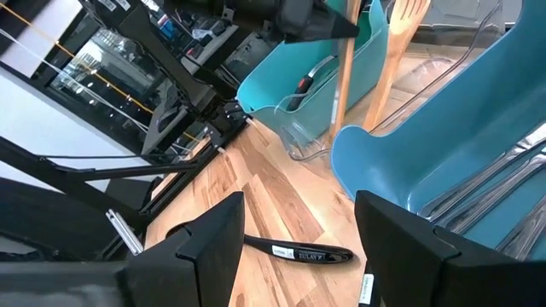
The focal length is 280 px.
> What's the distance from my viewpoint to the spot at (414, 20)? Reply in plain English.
About 33.6 centimetres.
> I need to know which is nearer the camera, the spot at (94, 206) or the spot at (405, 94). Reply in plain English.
The spot at (405, 94) is in front.
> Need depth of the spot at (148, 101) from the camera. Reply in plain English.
Approximately 334.4 centimetres.
